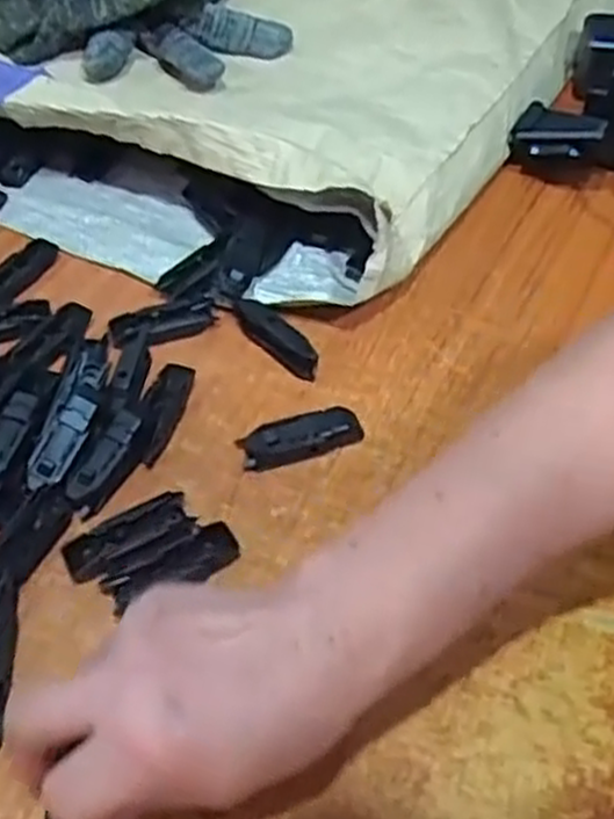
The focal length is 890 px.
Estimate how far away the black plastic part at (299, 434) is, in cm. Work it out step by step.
Endpoints: (243, 453), (359, 422)
Physical span ~ 6.6 cm
Apparent span = sqrt((359 - 243)**2 + (453 - 422)**2) = 120 px
Distance = focal length * physical span / apparent span = 890 * 6.6 / 120 = 49.0 cm
